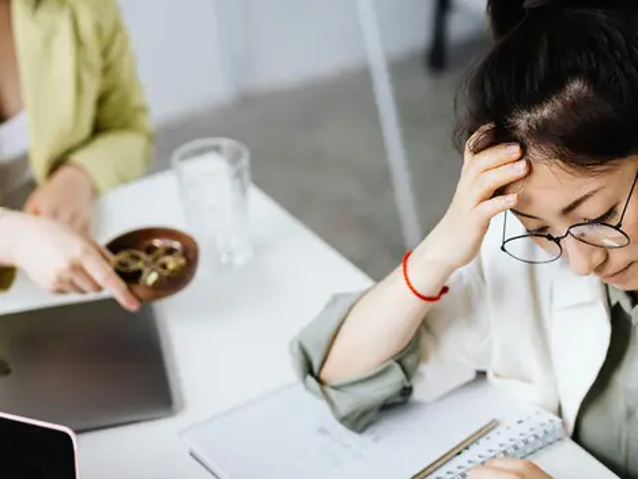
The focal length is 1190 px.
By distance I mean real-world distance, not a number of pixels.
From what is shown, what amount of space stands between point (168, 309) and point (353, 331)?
0.28 metres

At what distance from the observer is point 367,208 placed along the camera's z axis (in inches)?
118

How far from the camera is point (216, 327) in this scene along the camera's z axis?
1.38 metres

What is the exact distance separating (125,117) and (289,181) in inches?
46.8

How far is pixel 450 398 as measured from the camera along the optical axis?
48.6 inches

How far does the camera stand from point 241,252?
1.51 metres

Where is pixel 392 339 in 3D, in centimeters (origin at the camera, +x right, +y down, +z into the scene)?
(8, 10, 122)

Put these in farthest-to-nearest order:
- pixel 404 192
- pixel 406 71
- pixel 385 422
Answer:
1. pixel 406 71
2. pixel 404 192
3. pixel 385 422

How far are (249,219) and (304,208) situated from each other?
1.42 m

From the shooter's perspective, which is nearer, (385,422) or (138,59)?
(385,422)

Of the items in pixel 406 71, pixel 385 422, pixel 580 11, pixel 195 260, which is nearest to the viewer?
pixel 580 11

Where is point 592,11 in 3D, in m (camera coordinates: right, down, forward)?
(0.23, -0.20, 1.02)

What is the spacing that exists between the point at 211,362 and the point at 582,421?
41cm

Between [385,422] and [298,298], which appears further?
[298,298]

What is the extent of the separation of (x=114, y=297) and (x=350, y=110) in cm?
211

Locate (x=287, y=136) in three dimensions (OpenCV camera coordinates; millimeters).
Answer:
(-88, -289, 3335)

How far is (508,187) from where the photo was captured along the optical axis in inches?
42.3

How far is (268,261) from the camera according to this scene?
1.49 m

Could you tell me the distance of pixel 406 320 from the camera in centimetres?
121

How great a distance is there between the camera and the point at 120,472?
1.16 meters

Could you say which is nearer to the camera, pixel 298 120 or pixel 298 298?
pixel 298 298

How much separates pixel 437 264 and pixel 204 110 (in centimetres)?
233

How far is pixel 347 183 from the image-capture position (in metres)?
3.11
